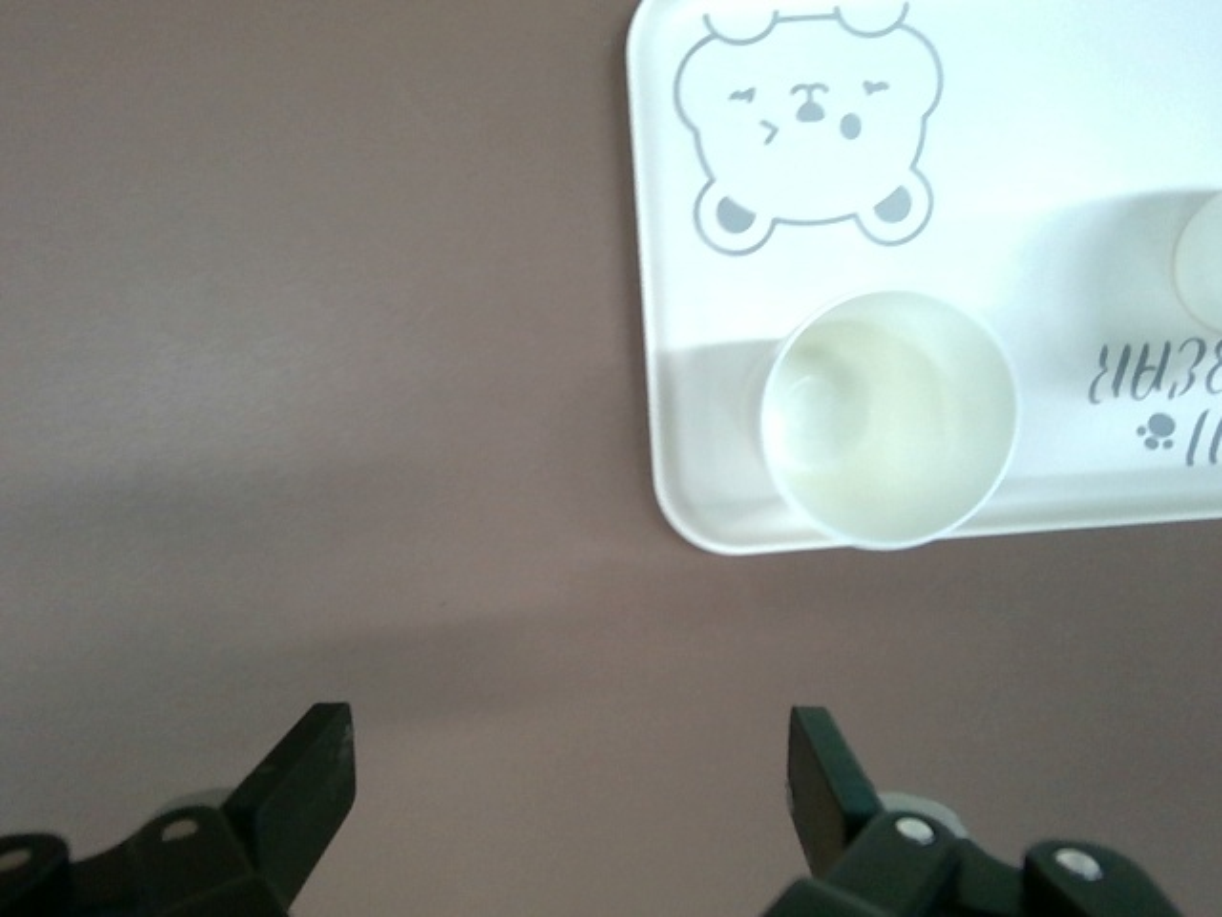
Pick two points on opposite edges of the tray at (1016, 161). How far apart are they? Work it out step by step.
Actual span: about 21.1 cm
Opposite edges: (642, 277), (1171, 277)
Apparent span = 1171 - 642 = 529 px
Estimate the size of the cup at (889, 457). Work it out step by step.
Actual span: about 8.7 cm
Opposite edges: (889, 293), (889, 547)
Apparent span = 547 - 293 = 254 px
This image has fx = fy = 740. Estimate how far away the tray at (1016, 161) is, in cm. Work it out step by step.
Distance = focal length * actual span / apparent span = 740 * 21.1 / 529 = 29.5 cm
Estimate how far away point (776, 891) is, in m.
0.320
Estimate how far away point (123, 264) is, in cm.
28.6
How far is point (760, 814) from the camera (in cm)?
31.6
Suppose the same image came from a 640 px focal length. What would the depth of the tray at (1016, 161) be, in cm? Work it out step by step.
Distance = focal length * actual span / apparent span = 640 * 21.1 / 529 = 25.5 cm
